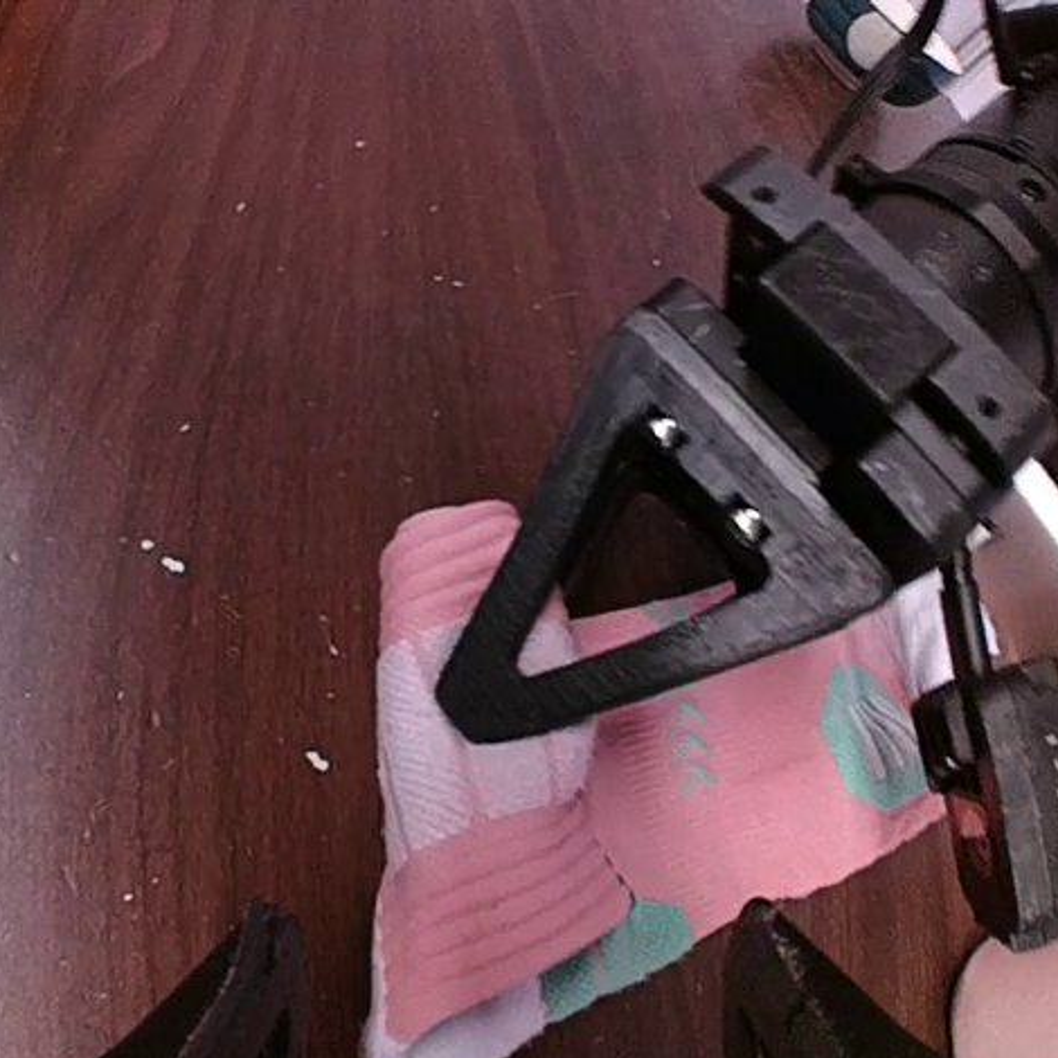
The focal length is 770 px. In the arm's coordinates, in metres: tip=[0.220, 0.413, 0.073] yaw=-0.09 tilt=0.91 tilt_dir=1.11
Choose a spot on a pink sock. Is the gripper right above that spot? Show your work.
Pink sock: at (559, 865)
Going straight down, the gripper lands at: (446, 927)
Gap right in the image ≈ 0.021 m
Gap up in the image ≈ 0.011 m
Image right, in the arm's axes = (cos(yaw), sin(yaw)) = (cos(-0.09), sin(-0.09)) = (0.996, -0.090)
Image up, in the arm's axes = (-sin(yaw), cos(yaw)) = (0.090, 0.996)
Move = gap right * image right + gap up * image up = 0.021 * (0.996, -0.090) + 0.011 * (0.090, 0.996) = (0.022, 0.009) m
Goal = tip + move = (0.220, 0.413) + (0.022, 0.009) = (0.242, 0.422) m
Distance to move = sqrt(0.022^2 + 0.009^2) = 0.024 m
Lined up (within 0.02 m)? 0.024 >= 0.02, so no
